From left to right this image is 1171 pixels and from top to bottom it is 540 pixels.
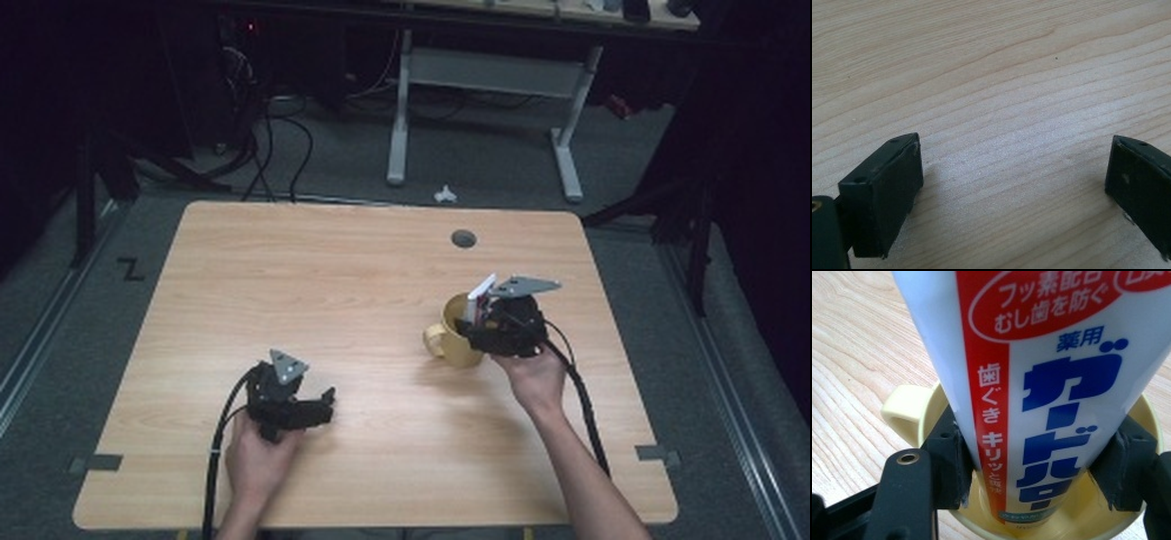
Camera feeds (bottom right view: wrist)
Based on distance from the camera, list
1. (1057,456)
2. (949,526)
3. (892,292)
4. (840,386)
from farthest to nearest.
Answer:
(892,292) > (840,386) > (949,526) > (1057,456)

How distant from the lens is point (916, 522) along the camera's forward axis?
0.051m

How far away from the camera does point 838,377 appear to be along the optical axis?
0.826 ft

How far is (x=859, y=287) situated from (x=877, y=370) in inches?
5.87

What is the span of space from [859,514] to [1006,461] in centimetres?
4.1

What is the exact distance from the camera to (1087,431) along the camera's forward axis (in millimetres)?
63

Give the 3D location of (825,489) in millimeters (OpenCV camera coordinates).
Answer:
(-120, 61, 193)

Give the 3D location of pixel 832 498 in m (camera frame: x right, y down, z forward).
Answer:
(-0.112, 0.066, 0.188)

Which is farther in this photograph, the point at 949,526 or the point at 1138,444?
the point at 949,526

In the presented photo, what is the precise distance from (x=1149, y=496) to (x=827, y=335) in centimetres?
32.6

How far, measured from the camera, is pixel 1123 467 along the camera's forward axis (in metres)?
0.073

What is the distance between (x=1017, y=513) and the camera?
10.1cm

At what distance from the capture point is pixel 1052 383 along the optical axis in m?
0.049

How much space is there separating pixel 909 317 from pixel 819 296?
0.130m

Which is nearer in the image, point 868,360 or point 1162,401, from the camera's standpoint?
point 1162,401

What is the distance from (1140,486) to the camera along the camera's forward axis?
2.87 inches

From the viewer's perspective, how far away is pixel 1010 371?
46 millimetres

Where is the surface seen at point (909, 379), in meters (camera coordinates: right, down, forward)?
(-0.075, -0.024, 0.242)

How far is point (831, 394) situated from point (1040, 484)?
0.228 m

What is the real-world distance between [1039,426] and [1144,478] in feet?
0.128

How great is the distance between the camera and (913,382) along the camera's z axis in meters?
0.240

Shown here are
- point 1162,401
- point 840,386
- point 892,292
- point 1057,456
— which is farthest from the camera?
point 892,292

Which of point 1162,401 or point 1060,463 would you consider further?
point 1162,401
